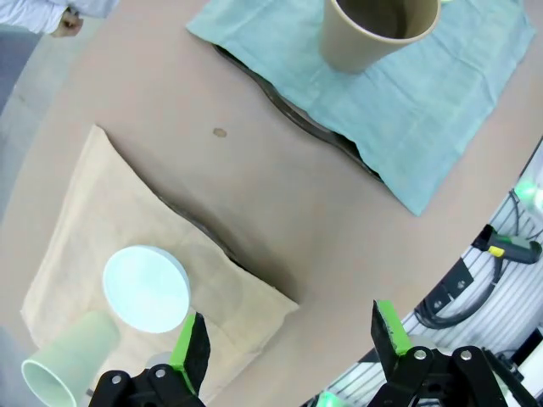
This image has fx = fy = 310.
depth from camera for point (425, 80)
Somewhere near 328 millimeters.
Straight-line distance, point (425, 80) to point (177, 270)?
Straight line: 375 millimeters.
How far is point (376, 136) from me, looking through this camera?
Point (376, 136) sits about 345 millimeters away.
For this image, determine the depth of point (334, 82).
Close to 332 millimeters.
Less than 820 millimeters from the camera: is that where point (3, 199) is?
No
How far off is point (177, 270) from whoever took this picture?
Estimated at 330 millimeters.
